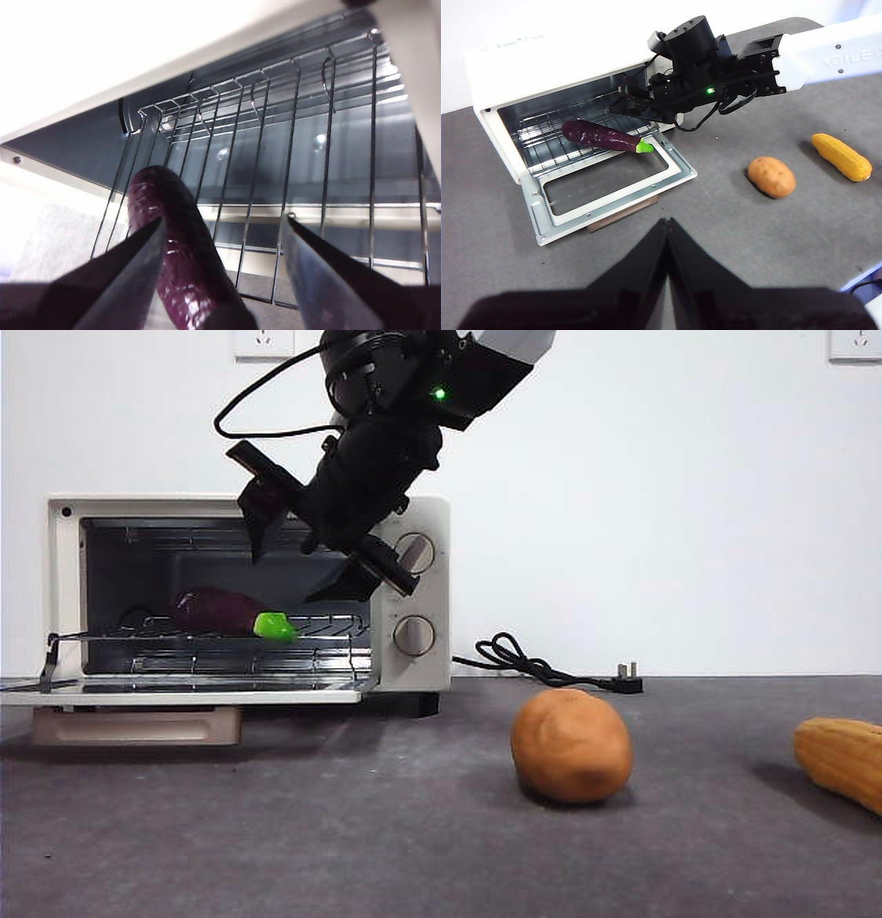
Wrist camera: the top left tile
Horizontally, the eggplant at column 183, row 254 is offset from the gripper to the left.
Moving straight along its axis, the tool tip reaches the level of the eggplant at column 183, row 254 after 1.5 cm.
